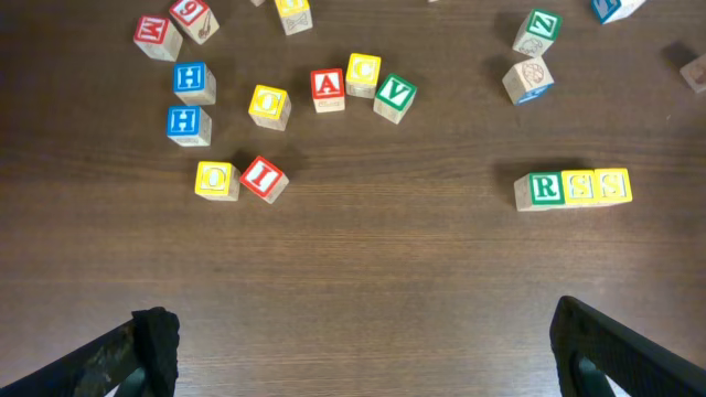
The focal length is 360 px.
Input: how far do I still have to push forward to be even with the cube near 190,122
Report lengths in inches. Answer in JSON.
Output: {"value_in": 10.2}
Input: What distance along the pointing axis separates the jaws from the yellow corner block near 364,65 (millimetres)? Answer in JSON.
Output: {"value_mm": 297}
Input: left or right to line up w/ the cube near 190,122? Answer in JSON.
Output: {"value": "left"}
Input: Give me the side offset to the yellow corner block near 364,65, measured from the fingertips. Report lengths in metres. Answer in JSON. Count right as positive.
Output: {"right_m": 0.011}
